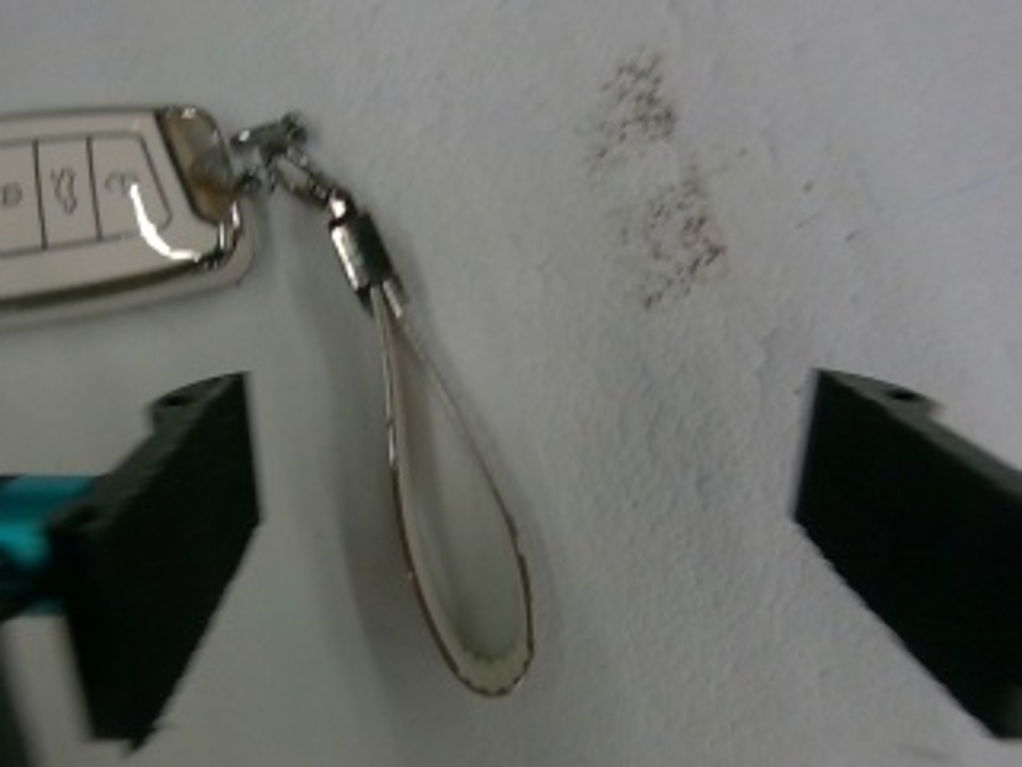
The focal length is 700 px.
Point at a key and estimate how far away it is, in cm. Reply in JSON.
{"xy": [62, 212], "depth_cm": 13.7}
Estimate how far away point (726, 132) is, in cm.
14.5
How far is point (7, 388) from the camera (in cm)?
14.3
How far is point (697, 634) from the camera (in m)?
0.135
